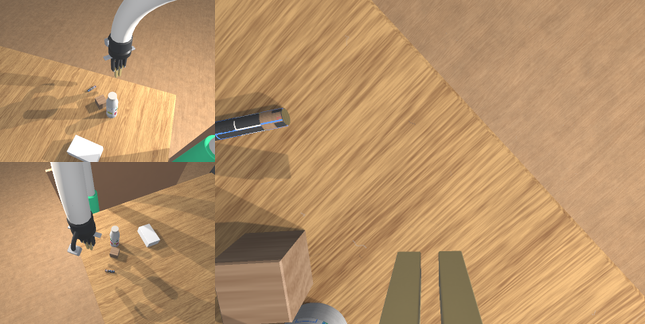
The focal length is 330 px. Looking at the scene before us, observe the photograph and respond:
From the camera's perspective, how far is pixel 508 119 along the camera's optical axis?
3.436ft

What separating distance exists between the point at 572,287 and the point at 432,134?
138 millimetres

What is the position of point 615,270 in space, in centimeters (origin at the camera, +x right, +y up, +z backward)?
(12.2, -7.0, -21.8)

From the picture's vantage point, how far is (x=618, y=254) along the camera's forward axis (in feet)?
3.813

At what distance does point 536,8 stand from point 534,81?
208 millimetres

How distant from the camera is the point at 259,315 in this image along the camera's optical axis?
0.178 meters

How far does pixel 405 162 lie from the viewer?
0.199 m

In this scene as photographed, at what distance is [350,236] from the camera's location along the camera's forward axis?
0.209m

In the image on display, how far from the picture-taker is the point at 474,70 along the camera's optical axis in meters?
1.011

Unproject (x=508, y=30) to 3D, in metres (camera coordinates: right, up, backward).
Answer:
(0.232, 0.387, -0.988)

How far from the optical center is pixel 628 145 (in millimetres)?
1074

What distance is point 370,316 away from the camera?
0.223 meters

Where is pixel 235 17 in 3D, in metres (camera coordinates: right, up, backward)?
(-0.105, 0.078, -0.179)

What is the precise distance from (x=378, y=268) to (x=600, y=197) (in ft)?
3.548

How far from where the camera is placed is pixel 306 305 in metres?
0.217

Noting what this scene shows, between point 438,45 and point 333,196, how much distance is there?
87.5 cm
